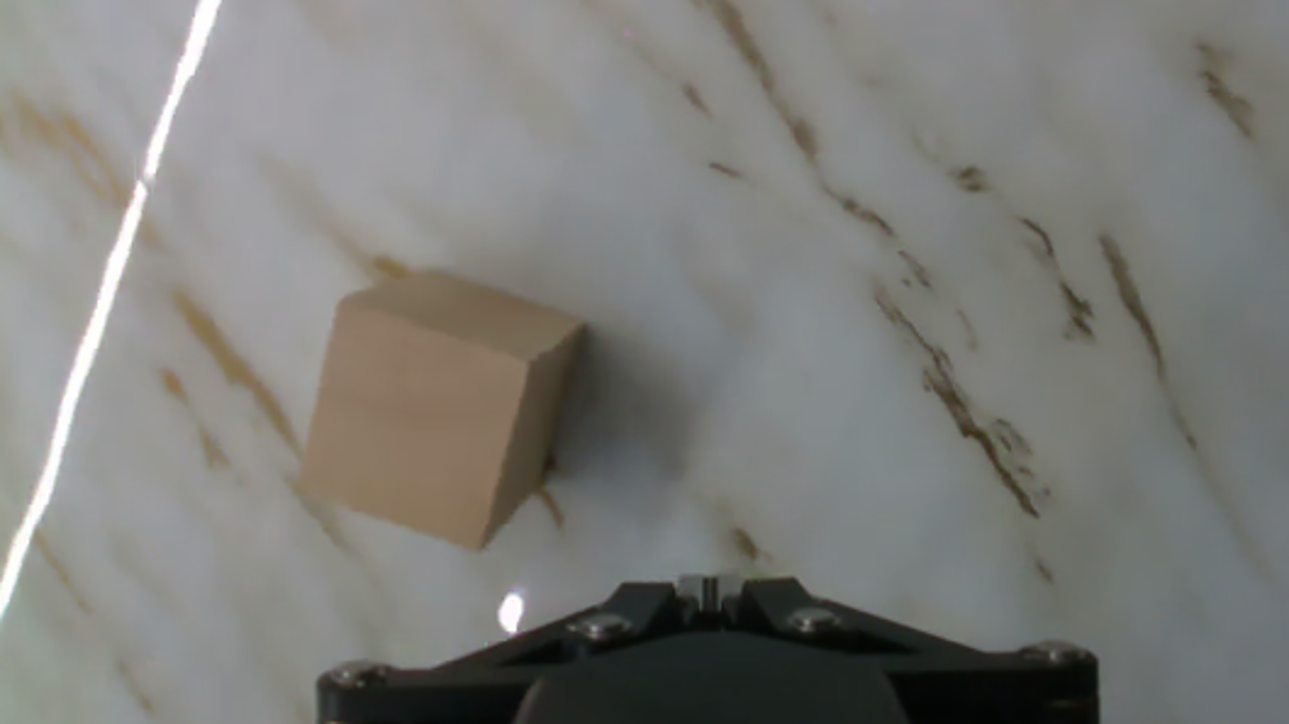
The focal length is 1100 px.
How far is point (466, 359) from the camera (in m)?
0.30
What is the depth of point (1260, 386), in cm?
32.2
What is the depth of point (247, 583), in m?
0.38
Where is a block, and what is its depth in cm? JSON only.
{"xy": [447, 352], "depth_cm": 29.7}
